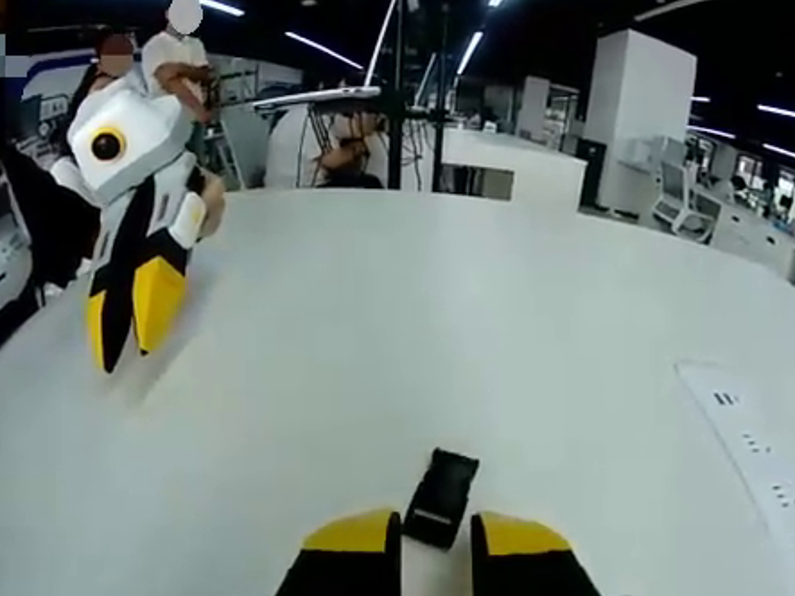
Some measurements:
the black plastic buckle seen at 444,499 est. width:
2.0 cm
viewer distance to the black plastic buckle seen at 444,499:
13.5 cm
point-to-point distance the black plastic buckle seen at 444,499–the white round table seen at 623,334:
21.3 cm
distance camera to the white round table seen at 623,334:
27.6 cm
